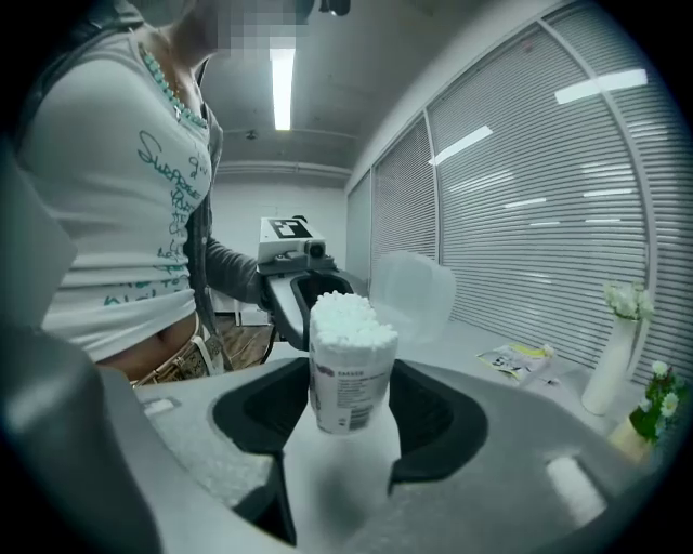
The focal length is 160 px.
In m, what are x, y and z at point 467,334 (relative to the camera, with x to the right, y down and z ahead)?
(0.578, 0.282, 0.671)

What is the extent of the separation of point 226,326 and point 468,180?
3445 mm

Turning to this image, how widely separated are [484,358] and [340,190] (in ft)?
11.771

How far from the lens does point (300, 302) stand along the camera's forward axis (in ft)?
0.472

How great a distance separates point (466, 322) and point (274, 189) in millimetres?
3720

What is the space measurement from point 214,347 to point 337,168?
343.7 cm

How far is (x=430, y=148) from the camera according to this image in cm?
103.4

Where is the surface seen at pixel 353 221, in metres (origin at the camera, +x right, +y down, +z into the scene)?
(0.090, -1.003, 2.839)

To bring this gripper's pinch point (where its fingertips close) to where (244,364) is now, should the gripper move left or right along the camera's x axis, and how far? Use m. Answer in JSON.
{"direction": "left", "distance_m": 1.082}

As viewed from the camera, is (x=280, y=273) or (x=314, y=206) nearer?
(x=280, y=273)

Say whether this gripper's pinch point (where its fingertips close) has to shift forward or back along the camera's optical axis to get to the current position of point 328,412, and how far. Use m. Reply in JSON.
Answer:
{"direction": "back", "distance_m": 0.037}

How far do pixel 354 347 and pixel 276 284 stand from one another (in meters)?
0.130

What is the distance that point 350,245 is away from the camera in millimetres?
3012

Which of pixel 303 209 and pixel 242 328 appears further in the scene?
pixel 303 209

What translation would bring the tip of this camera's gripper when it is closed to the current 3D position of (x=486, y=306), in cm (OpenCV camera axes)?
(76.2, 10.9, 62.5)

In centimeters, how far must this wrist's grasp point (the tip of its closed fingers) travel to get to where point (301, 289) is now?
10.7

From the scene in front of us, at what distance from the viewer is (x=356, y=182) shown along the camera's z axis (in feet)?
8.588

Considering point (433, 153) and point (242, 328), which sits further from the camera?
point (242, 328)

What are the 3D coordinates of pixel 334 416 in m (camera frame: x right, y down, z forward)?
(-0.007, 0.071, 0.069)

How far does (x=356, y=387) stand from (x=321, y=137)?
12.670 feet

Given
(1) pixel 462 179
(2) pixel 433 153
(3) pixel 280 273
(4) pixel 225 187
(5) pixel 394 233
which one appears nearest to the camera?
(3) pixel 280 273

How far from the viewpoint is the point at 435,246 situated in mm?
1093

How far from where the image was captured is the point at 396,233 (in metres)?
1.587

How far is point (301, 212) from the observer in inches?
122.55

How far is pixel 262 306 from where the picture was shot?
201 mm

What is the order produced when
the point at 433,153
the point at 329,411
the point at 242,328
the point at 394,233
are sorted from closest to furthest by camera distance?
1. the point at 329,411
2. the point at 433,153
3. the point at 394,233
4. the point at 242,328

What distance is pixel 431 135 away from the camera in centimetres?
98.6
